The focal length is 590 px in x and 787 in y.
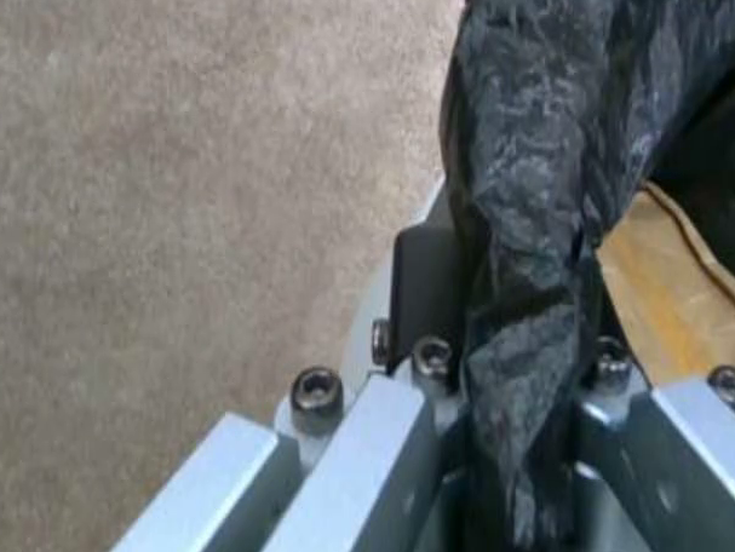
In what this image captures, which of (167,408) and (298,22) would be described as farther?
(298,22)

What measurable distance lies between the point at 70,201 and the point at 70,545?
0.17m

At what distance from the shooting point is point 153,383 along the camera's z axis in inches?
15.47

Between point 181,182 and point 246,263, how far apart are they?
2.59 inches

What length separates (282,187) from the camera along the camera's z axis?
1.482 ft

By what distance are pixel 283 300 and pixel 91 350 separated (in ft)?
0.40

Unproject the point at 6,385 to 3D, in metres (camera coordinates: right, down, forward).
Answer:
(-0.212, 0.048, 0.377)

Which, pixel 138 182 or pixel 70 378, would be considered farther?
pixel 138 182

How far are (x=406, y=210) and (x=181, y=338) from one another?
0.18 meters

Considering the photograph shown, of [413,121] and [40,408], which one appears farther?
[413,121]

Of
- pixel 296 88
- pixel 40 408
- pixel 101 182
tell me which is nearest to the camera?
pixel 40 408

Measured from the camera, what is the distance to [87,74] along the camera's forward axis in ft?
1.47

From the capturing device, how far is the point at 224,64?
47.3cm

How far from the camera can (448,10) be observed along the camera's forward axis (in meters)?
0.54

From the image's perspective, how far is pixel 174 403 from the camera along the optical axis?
39.3 cm

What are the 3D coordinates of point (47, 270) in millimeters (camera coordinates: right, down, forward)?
(-203, -4, 401)

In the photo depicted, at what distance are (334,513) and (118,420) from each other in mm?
345

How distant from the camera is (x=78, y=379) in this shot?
38.6 centimetres

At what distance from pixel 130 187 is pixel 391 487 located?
0.39 m

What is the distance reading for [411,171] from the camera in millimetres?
479

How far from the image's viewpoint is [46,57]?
17.50 inches

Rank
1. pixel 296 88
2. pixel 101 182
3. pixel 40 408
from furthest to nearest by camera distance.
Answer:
1. pixel 296 88
2. pixel 101 182
3. pixel 40 408

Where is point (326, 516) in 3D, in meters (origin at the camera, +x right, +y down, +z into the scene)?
(-0.005, 0.021, 0.073)
